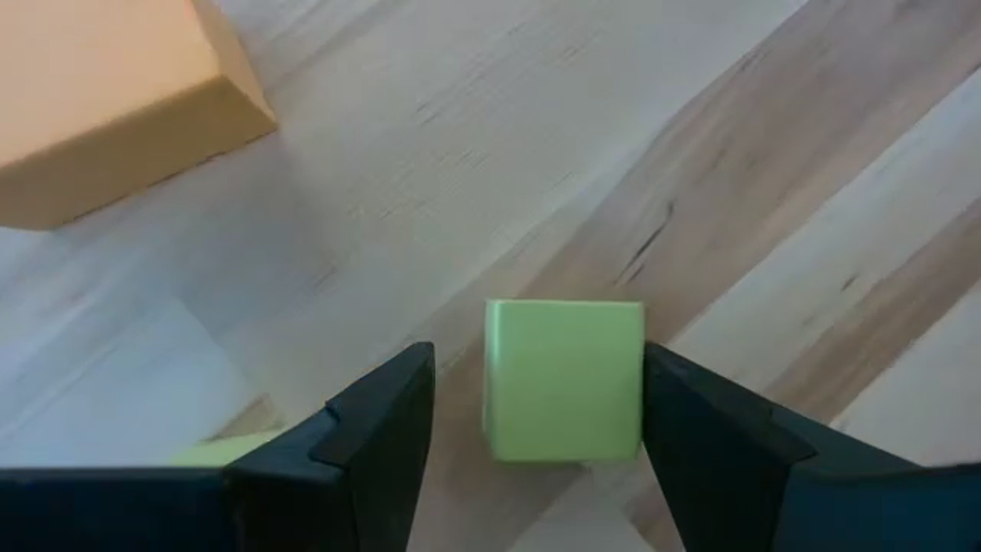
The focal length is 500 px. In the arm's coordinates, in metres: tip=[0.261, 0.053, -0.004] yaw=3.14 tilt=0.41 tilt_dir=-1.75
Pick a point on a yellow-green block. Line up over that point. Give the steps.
Yellow-green block: at (563, 381)
Where the gripper would land: (539, 367)
Gap right in the image ≈ 0.002 m
Gap up in the image ≈ -0.001 m
Image right, in the arm's axes = (cos(yaw), sin(yaw)) = (cos(3.14), sin(3.14)) = (-1.000, 0.002)
Image up, in the arm's axes = (-sin(yaw), cos(yaw)) = (-0.002, -1.000)
Move = gap right * image right + gap up * image up = 0.002 * (-1.000, 0.002) + (-0.001) * (-0.002, -1.000) = (-0.002, 0.001) m
Target = tip + move = (0.261, 0.053) + (-0.002, 0.001) = (0.259, 0.054) m
Distance to move = sqrt((-0.002)^2 + 0.001^2) = 0.002 m
Lined up before the move (within 0.02 m)? 0.002 < 0.02, so yes
